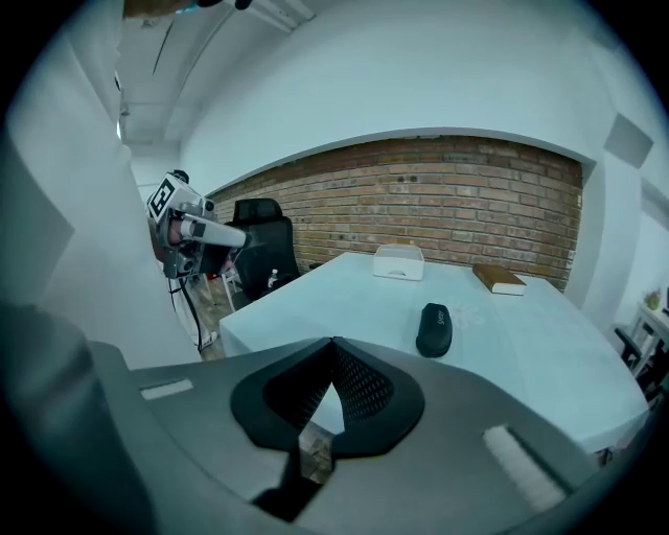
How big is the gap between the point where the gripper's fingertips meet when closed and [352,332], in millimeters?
273

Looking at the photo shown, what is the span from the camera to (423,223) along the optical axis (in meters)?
0.792

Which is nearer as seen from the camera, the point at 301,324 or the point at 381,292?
the point at 301,324

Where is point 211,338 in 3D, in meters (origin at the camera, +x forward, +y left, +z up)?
(1.166, 1.121, -0.708)

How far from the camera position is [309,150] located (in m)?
0.915

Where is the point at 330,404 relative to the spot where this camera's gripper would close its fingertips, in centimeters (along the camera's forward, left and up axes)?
(10.1, -0.3, -18.2)

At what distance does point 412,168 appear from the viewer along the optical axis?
73.8 cm

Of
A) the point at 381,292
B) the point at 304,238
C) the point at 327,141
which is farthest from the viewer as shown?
the point at 304,238

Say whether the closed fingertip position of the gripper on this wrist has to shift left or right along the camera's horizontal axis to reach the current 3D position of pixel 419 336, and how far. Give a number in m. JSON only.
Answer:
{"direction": "right", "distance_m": 0.181}

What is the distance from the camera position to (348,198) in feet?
3.205

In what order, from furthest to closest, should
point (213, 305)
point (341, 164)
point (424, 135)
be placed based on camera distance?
point (213, 305) > point (341, 164) > point (424, 135)

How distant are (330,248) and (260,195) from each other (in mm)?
922

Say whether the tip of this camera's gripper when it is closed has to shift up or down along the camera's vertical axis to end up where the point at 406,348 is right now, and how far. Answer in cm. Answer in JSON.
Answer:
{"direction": "down", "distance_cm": 13.1}

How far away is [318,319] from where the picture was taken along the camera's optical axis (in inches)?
15.76

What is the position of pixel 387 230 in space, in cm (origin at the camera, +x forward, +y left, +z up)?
(90.9, -32.1, 18.4)

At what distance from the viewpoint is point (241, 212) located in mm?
918

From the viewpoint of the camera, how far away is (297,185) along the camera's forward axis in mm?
1157

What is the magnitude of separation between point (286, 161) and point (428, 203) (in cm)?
104.0

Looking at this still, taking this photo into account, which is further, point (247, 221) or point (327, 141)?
point (247, 221)

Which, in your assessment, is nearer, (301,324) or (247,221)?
(301,324)

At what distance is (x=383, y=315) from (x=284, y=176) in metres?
1.281

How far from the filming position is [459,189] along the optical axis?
64.7 cm

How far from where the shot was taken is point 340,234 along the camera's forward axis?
1.077m

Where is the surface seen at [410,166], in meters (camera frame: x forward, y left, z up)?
(0.741, -0.418, 0.516)

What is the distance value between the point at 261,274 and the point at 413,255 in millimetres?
912

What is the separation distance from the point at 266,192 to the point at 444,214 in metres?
1.437

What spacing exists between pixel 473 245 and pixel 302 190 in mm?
1173
